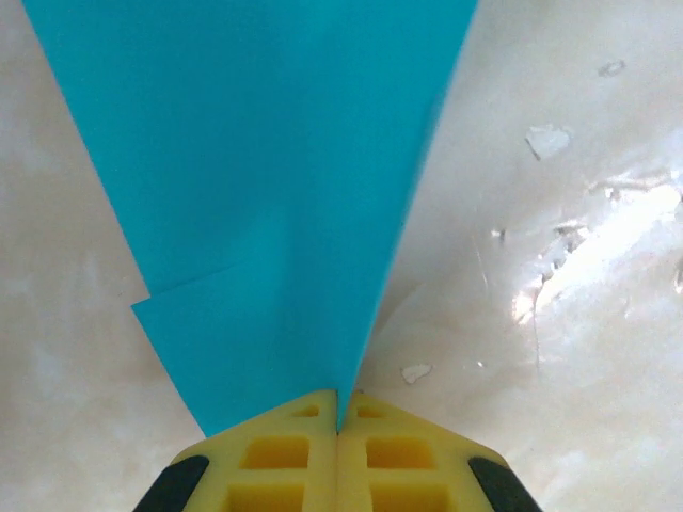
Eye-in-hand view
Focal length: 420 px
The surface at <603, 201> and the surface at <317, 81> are 61 mm apart.
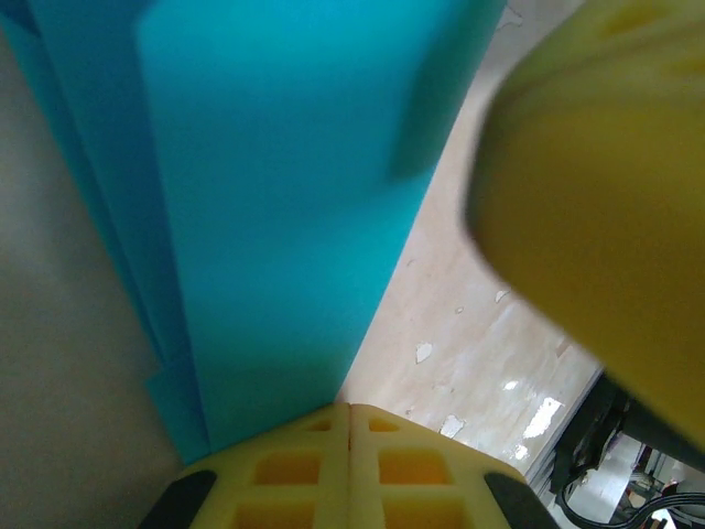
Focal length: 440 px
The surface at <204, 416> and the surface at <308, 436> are 19 mm apart.
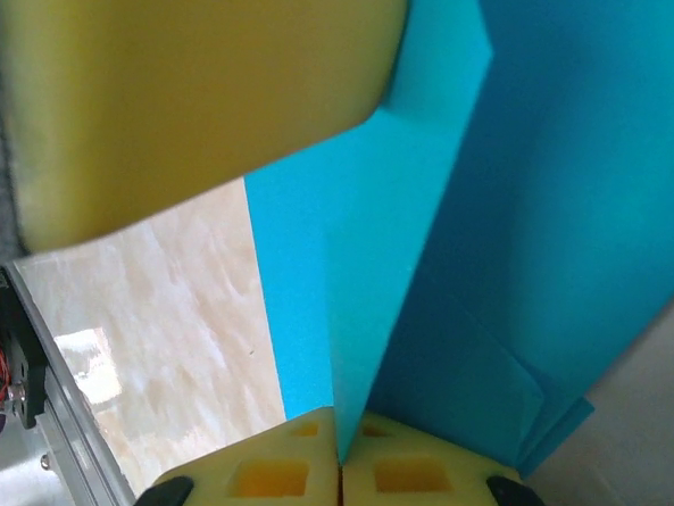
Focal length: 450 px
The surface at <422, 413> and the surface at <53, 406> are 286 mm apart.
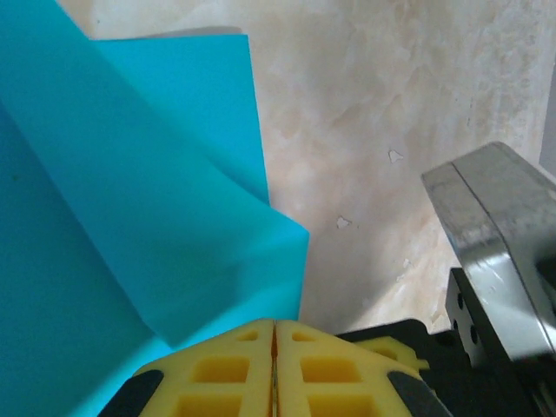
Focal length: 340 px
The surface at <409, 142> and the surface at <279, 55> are 107 mm apart.
